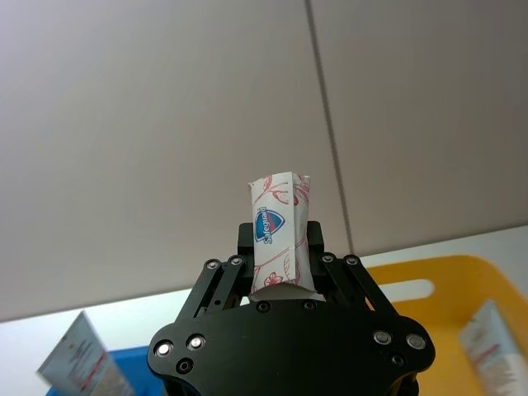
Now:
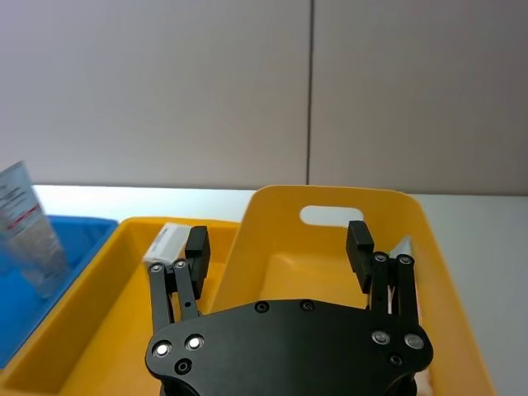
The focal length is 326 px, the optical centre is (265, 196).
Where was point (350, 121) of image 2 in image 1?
[385, 184]
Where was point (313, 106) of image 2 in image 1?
[346, 178]
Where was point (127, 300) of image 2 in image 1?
out of view
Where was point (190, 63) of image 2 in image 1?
[219, 164]
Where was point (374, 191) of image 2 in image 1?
[440, 259]
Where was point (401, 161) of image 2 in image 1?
[444, 209]
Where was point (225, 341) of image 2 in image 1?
on the gripper
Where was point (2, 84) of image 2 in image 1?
[40, 219]
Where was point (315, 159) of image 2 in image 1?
[356, 225]
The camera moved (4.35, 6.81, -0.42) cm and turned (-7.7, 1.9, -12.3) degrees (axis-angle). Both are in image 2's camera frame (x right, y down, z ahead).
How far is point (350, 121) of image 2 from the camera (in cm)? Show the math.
Same point in image 1: (385, 184)
Lens distortion: small
Without the rotation = (385, 184) rotated by (7.7, -1.9, 12.3) degrees = (378, 165)
Shift in y = 165 − 121 = 44 px
Pixels from centre = 165 − 196 = -31 px
Depth = (focal length × move down − pixels from centre × move ahead) ÷ shift = (326 × 6.81 − (-31) × (-0.42)) ÷ 44 = (2220.06 − 13.02) ÷ 44 = 2207.04 ÷ 44 = 50.2 cm
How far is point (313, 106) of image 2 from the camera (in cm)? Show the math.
Same point in image 1: (346, 178)
Lens distortion: small
Without the rotation = (346, 178) rotated by (7.7, -1.9, 12.3) degrees = (342, 151)
Shift in y = 151 − 106 = 45 px
Pixels from centre = 151 − 196 = -45 px
Depth = (focal length × move down − pixels from centre × move ahead) ÷ shift = (326 × 6.81 − (-45) × (-0.42)) ÷ 45 = (2220.06 − 18.9) ÷ 45 = 2201.16 ÷ 45 = 48.9 cm
